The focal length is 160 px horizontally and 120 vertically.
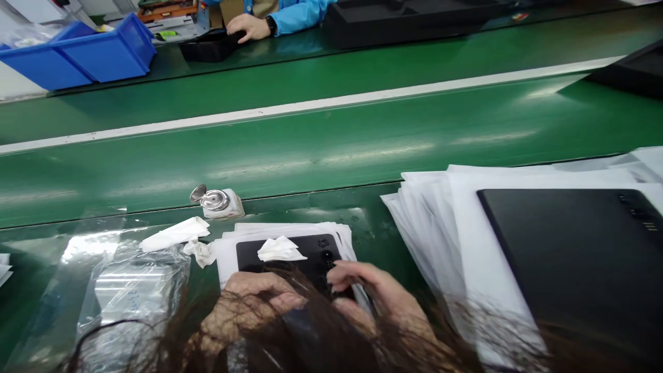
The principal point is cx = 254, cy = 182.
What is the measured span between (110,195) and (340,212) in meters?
0.512

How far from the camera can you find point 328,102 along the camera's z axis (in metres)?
0.437

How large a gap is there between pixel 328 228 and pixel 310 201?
7.0cm

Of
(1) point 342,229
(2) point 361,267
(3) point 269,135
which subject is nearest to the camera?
(2) point 361,267

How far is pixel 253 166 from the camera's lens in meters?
0.378

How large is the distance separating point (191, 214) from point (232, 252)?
12.9 cm

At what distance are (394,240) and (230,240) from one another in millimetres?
281

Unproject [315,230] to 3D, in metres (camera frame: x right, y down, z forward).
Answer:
(0.099, 0.103, 0.267)

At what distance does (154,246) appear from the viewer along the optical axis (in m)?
0.309

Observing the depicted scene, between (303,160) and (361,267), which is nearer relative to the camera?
(361,267)

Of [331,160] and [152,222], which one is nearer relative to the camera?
[152,222]

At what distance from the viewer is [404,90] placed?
42.1 cm

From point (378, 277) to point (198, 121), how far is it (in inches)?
21.26

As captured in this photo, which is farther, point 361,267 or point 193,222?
point 193,222

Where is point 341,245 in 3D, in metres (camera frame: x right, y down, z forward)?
(0.139, 0.133, 0.261)

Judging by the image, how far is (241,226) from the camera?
0.978ft

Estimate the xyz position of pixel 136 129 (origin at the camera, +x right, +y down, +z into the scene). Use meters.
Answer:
(-0.343, -0.206, 0.477)

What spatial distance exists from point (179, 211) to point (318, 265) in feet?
0.911

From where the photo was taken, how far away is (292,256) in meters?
0.246

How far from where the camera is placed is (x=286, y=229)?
27.3 cm

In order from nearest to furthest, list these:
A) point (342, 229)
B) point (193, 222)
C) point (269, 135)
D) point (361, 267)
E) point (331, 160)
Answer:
point (361, 267) < point (342, 229) < point (193, 222) < point (331, 160) < point (269, 135)

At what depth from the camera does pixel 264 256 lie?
9.76 inches

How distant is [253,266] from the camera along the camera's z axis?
0.826 feet
